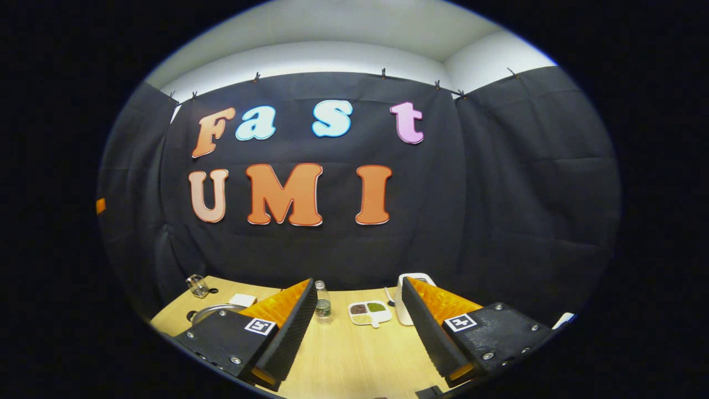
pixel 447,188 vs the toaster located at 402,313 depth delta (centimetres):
38.3
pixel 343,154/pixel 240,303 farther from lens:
pixel 343,154
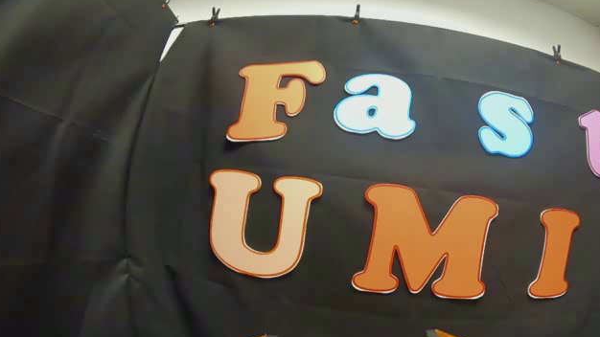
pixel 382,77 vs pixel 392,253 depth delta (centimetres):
20.8
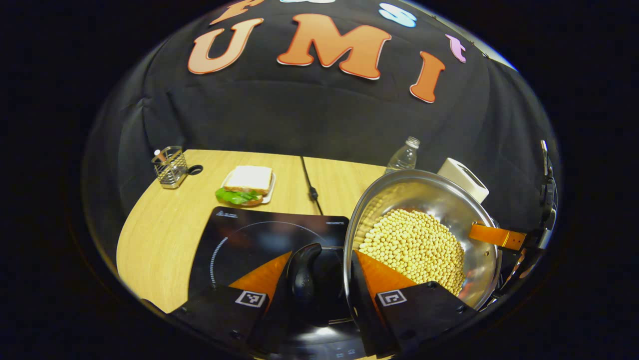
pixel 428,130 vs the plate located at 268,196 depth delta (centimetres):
15.3
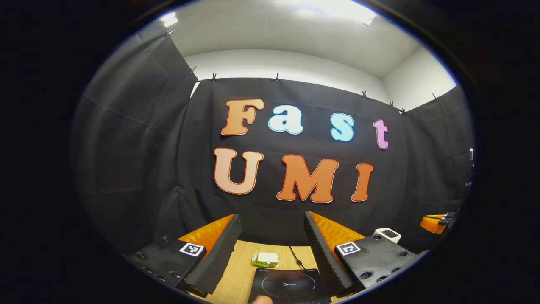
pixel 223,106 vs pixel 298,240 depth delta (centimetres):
22.8
